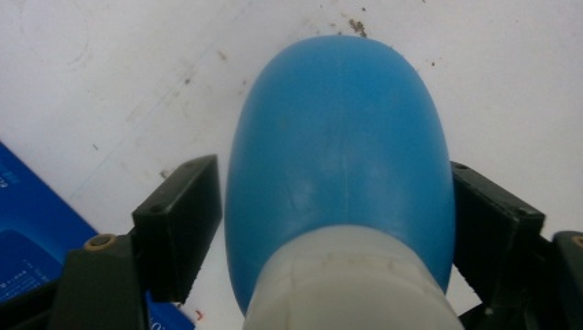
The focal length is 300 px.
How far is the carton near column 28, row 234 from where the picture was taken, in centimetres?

21.0

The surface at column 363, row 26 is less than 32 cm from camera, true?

Yes.

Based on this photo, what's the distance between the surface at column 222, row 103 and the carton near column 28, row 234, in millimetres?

165

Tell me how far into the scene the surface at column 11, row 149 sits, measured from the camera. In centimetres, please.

23.9

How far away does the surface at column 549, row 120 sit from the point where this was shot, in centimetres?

20.8

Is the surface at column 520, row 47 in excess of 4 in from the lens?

Yes.

